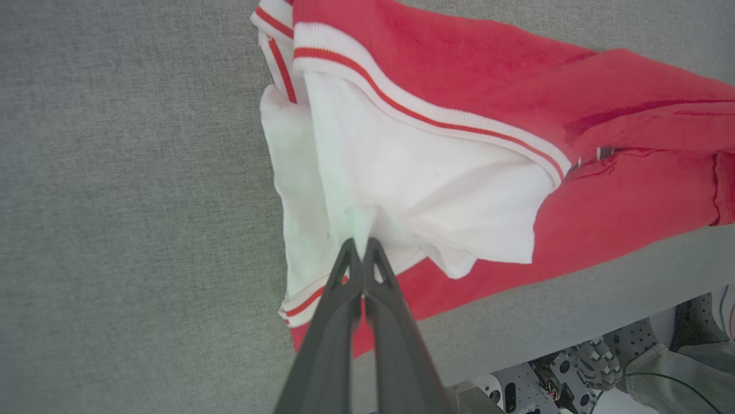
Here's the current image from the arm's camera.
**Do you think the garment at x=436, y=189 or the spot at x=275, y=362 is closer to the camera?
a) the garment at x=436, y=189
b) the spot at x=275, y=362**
a

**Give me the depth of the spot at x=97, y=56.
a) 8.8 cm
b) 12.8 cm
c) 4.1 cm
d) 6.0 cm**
b

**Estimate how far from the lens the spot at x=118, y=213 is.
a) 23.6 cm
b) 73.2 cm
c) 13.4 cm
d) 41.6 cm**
c

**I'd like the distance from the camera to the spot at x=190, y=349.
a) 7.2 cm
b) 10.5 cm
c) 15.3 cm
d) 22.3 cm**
c

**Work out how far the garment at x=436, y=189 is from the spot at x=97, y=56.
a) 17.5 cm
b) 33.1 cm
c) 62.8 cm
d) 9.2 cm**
a

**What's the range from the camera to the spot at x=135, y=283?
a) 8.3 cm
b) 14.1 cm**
b

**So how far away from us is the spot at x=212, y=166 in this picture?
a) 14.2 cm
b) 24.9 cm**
a

